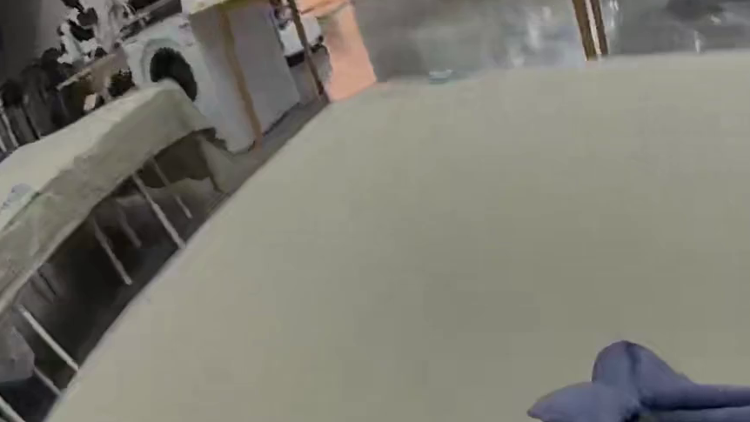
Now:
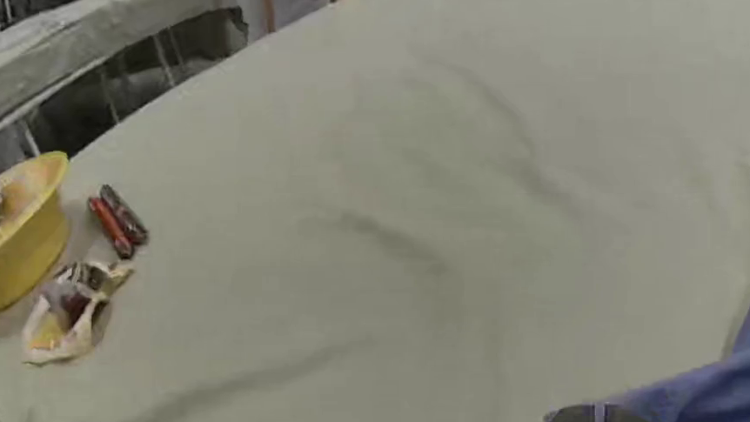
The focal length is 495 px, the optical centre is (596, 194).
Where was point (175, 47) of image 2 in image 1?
[158, 172]
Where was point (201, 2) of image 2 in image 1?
[171, 131]
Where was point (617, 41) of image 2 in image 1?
[582, 213]
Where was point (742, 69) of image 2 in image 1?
[743, 248]
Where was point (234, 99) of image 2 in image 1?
[175, 348]
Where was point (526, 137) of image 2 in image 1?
out of view
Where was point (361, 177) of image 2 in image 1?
out of view
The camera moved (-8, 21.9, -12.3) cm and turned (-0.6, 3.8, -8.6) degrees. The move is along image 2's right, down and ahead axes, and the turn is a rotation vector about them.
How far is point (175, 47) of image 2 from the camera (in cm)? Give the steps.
Match in image 1: (158, 172)
Lens distortion: too large to triangulate
Estimated depth ≈ 128.9 cm
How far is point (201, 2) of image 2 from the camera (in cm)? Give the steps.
Match in image 1: (171, 131)
Lens distortion: too large to triangulate
Estimated depth ≈ 123.8 cm
